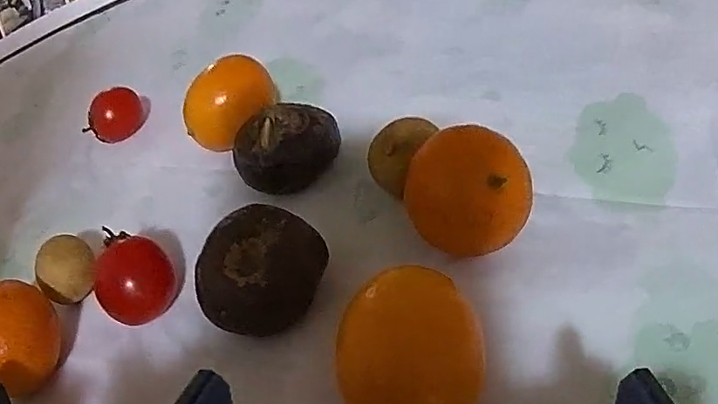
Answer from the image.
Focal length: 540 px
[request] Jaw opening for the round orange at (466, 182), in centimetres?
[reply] The round orange at (466, 182): about 3.8cm.
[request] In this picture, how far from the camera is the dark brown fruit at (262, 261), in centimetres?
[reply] Close to 15.1cm.
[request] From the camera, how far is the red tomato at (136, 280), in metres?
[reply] 0.153m, roughly.
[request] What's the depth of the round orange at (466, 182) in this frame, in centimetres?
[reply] 15.2cm.
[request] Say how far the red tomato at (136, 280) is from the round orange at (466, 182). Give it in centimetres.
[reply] 10.7cm or so.
